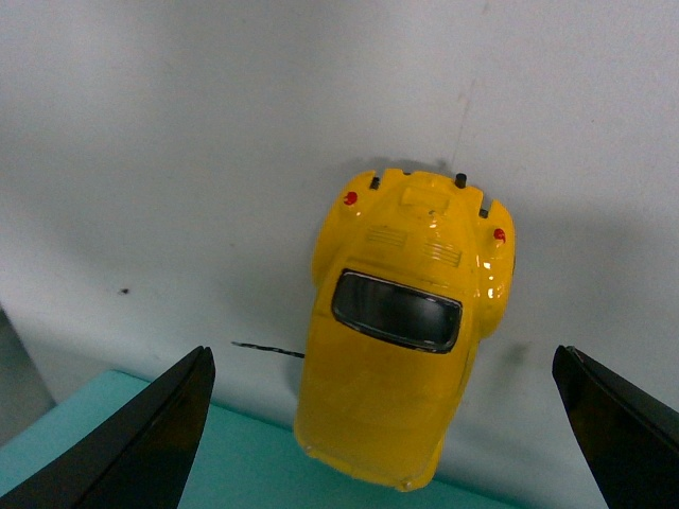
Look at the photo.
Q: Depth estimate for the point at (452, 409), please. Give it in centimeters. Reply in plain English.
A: It's 9.5cm away.
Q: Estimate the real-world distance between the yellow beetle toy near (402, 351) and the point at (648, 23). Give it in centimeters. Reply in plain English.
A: Somewhere around 7.9cm.
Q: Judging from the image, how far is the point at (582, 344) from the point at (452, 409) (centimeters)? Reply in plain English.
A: It comes to 4.6cm.
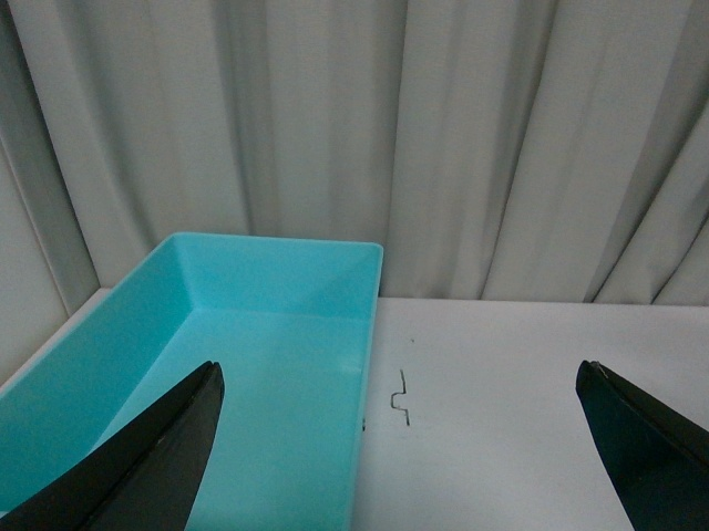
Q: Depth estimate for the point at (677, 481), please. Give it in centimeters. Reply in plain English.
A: It's 7.4cm away.
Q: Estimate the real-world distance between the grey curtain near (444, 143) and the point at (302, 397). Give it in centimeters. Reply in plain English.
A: Somewhere around 29.1cm.
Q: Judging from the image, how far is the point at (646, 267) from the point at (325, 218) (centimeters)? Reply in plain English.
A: It comes to 38.7cm.
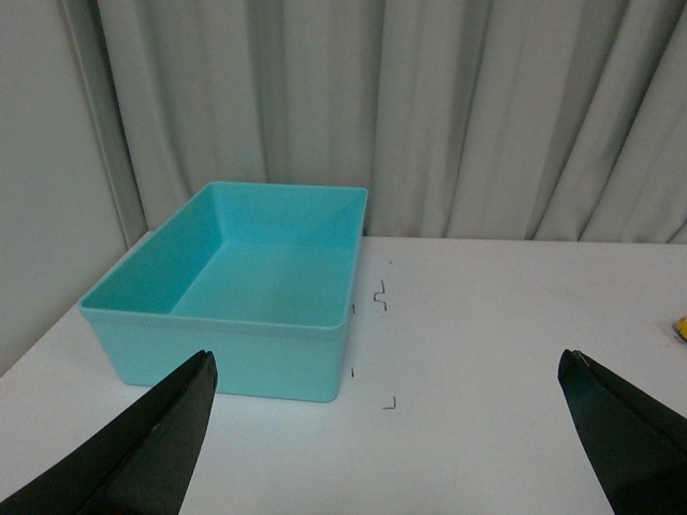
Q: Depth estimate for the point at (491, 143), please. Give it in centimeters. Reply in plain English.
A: It's 57.7cm away.
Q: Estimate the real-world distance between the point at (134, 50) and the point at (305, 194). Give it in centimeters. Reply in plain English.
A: Somewhere around 27.5cm.
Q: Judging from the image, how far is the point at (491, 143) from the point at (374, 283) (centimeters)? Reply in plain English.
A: It comes to 24.7cm.
